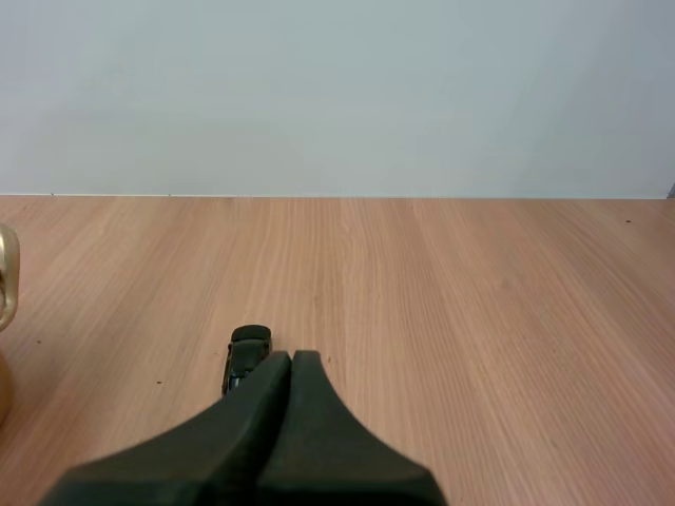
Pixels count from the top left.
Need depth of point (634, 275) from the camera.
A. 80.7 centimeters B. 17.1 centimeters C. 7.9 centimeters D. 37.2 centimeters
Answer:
D
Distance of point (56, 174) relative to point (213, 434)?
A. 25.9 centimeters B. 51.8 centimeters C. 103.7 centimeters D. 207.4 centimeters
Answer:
B
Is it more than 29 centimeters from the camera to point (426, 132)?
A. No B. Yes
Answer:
B
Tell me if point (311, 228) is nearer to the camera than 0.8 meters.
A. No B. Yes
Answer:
B
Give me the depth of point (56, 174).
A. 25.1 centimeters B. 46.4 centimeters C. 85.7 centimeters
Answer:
B
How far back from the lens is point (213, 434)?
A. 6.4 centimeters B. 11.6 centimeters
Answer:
A
